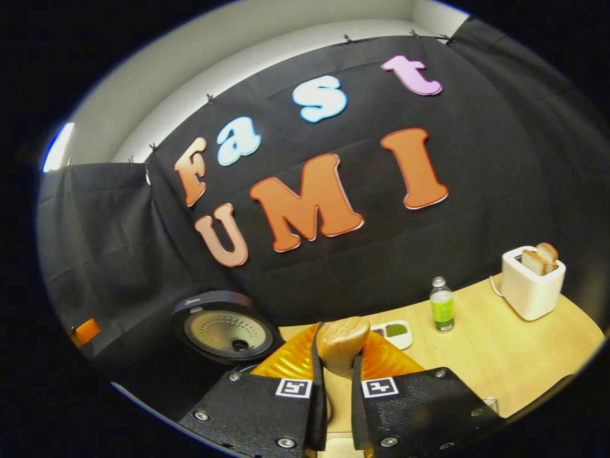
| estimated depth of the green-labelled bottle at (441, 306) | 401 millimetres |
| farther one between the wooden spoon at (342, 347) and point (269, 172) | Point (269, 172) |
| Distance (the wooden spoon at (342, 347), the green-labelled bottle at (441, 306)) | 480 millimetres |
| distance from camera to point (481, 270) | 550 millimetres |
| farther from viewpoint point (482, 254) vs point (237, 285) | Point (237, 285) |
| true distance point (455, 348) to point (269, 172) | 911 millimetres |
| viewer distance to point (224, 316) | 353 millimetres |
